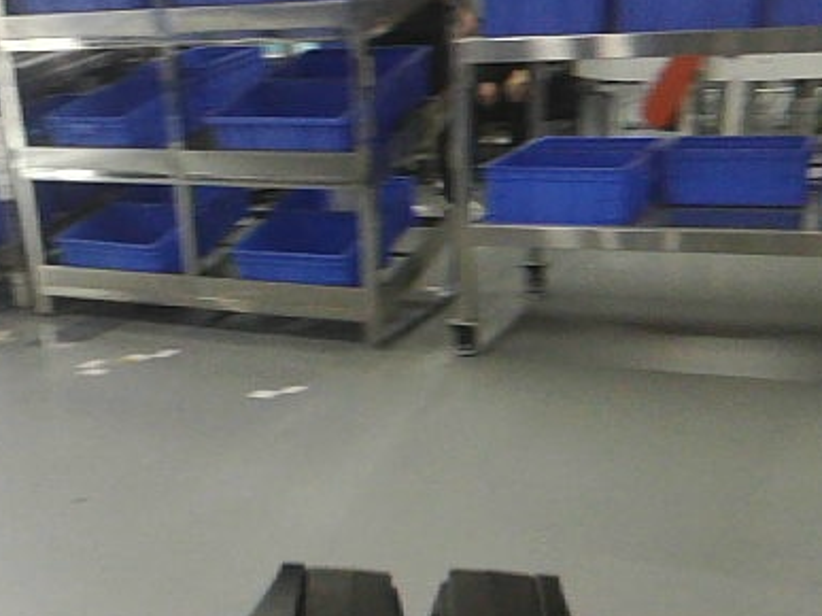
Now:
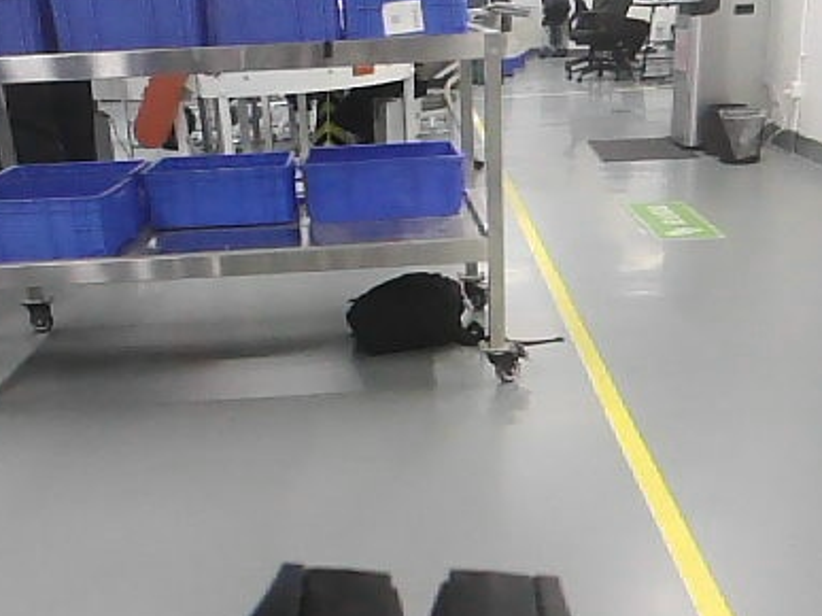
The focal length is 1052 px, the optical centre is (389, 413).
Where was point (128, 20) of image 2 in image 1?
[689, 2]
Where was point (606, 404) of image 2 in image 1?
out of view
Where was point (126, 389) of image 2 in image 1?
[612, 353]
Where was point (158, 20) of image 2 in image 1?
[718, 1]
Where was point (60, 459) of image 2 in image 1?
[552, 405]
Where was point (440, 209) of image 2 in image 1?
out of view
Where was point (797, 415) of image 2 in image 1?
out of view
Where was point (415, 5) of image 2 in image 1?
out of view
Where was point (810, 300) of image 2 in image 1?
out of view
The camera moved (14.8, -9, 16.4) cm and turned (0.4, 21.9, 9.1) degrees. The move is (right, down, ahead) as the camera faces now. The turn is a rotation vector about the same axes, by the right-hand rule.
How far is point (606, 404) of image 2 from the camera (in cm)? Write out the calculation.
In image 1: out of view, so can't triangulate
Depth by eye ≈ 254.8 cm
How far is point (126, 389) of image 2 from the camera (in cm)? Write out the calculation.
In image 1: (612, 353)
Lens distortion: small
Without the rotation = (612, 353) rotated by (-0.4, -21.9, -9.1) degrees = (195, 359)
Parallax in x = 195 - 126 = 69 px
Pixels from centre = 195 - 389 = -194 px
Depth = (focal length * move right - pixels from centre * move ahead) / parallax = (1052 * 14.8 - (-194) * 16.4) / 69 = (15569.6 - (-3181.6)) / 69 = 18751.2 / 69 = 271.8 cm
